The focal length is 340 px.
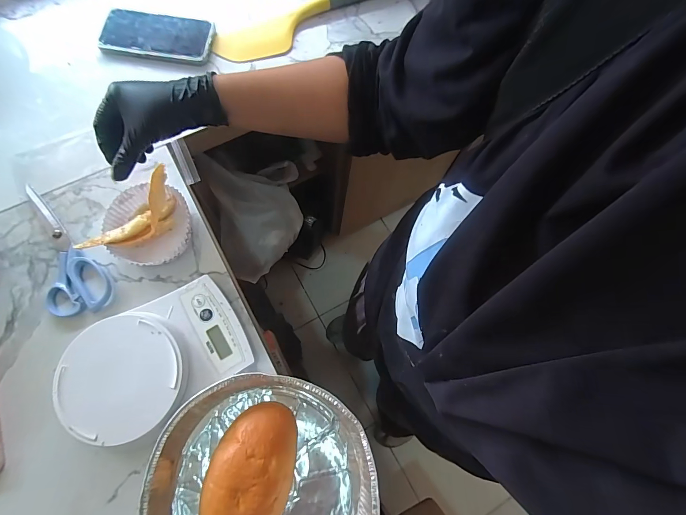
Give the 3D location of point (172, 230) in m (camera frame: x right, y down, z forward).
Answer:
(-0.220, -0.034, 0.429)

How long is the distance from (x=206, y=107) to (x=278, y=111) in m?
0.071

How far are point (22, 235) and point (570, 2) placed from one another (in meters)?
0.571

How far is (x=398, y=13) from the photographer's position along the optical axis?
22.24 inches

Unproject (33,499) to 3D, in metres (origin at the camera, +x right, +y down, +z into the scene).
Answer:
(-0.317, 0.248, 0.330)

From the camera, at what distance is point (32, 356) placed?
0.371 metres

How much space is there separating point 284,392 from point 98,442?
182 millimetres

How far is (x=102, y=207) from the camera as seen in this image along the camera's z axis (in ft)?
1.425

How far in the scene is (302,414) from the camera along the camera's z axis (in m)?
0.373

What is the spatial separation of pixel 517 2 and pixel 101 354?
434mm

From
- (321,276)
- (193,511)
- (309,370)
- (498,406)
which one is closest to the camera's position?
(498,406)

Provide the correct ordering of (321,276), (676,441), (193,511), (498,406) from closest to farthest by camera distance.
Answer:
1. (676,441)
2. (498,406)
3. (193,511)
4. (321,276)

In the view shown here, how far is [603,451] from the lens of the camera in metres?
0.143

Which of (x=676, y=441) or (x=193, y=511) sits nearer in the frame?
(x=676, y=441)

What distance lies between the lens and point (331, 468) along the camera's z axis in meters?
0.359

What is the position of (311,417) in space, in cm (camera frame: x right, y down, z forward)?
(-3.5, 17.9, 37.3)

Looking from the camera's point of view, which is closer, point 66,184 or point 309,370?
point 66,184

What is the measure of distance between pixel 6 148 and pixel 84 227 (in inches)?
9.31

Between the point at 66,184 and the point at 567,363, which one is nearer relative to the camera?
the point at 567,363

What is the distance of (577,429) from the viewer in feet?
0.486

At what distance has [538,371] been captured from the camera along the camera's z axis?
0.158m

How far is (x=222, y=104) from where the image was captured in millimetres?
341

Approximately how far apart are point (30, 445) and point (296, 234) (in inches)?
23.25
